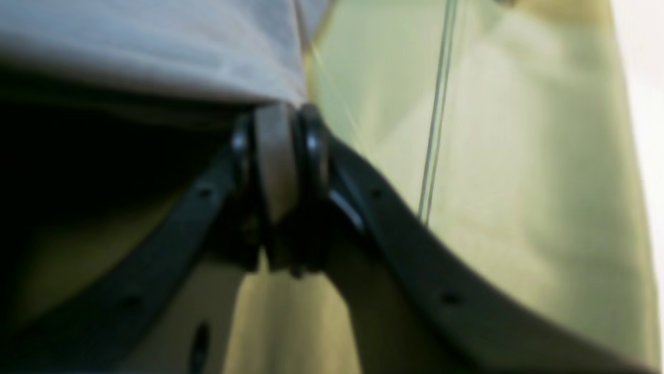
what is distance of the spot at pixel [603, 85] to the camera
Roughly 36.8 centimeters
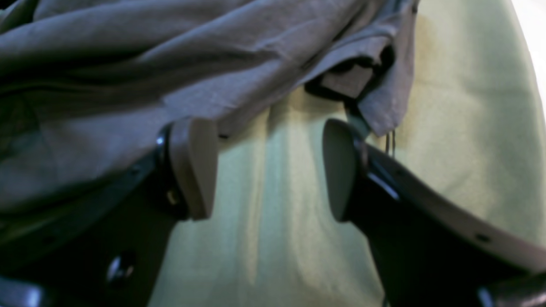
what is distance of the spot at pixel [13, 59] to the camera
Roughly 19.9 centimeters
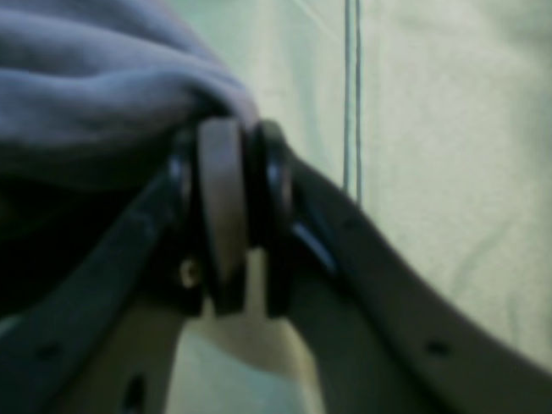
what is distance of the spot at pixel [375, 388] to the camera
Roughly 6.6 centimeters
